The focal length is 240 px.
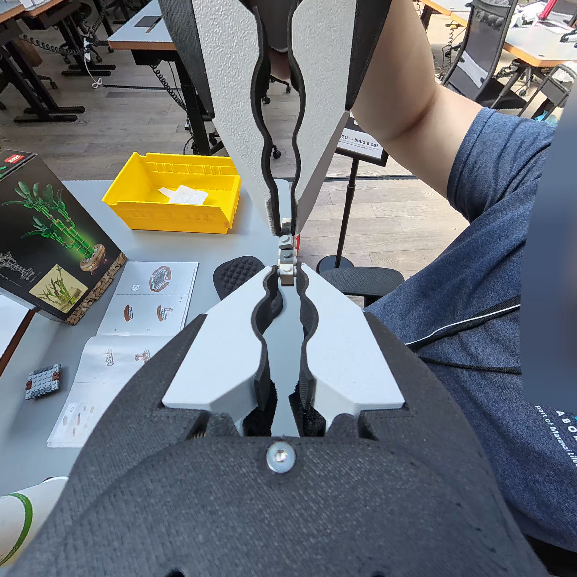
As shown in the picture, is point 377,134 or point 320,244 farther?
point 320,244

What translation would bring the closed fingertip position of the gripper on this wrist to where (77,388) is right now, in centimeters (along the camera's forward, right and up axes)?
(29.4, -38.9, -19.9)

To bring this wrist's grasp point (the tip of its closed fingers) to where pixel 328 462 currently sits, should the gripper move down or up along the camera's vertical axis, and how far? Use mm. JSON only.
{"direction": "down", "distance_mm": 50}

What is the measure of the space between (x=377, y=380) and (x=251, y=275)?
520 mm

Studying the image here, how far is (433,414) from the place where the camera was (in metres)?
0.061

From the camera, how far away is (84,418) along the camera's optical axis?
42.2 cm

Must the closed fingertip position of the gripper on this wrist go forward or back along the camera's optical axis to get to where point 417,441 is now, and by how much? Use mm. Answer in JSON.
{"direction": "back", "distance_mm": 97}

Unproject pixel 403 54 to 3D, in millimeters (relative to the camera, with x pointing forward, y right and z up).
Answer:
(236, 112, 229)

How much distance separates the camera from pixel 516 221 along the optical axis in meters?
0.275

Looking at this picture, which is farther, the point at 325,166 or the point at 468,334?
the point at 468,334

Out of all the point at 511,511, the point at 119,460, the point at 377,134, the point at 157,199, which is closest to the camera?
the point at 119,460

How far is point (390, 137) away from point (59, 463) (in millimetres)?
707

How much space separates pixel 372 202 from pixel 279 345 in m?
1.740

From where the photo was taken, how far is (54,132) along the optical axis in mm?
2351

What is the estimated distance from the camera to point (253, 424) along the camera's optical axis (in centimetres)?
41.7

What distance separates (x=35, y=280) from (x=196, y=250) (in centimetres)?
30.3

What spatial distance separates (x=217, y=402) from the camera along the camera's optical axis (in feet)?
0.212

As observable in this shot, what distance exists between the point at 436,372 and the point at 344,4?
360 mm

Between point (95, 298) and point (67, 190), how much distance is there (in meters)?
0.225

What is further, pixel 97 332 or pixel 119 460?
pixel 97 332

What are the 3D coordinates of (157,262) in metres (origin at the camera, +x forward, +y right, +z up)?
(0.605, -0.327, 0.064)

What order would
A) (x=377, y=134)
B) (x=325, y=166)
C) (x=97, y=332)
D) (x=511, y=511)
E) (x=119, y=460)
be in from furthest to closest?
(x=97, y=332) → (x=377, y=134) → (x=511, y=511) → (x=325, y=166) → (x=119, y=460)

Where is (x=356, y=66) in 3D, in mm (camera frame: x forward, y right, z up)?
(101, 28, 92)

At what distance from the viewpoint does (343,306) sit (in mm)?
99

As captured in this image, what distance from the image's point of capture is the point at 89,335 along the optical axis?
1.646 feet

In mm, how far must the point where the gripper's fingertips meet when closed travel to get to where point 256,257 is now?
486

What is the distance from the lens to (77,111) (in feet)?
8.317
